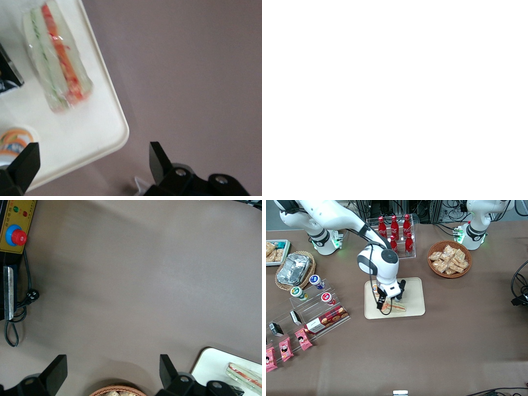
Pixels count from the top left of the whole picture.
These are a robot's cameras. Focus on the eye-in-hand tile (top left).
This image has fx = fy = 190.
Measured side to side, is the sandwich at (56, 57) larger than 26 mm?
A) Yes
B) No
A
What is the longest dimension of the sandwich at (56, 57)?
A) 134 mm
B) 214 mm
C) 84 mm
A
